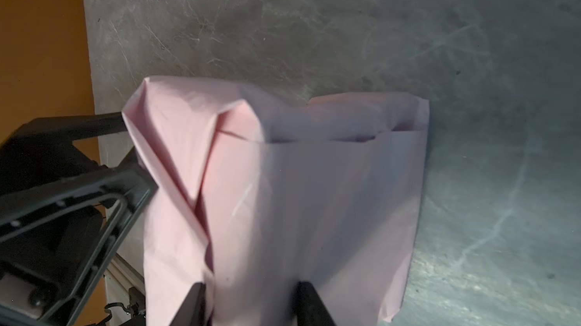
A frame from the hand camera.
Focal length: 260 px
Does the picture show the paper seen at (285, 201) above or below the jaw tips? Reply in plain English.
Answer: In the picture, the paper seen at (285, 201) is above the jaw tips.
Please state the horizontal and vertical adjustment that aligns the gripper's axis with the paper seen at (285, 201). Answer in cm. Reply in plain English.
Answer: 1.1 cm right and 3.9 cm up in the tool frame.
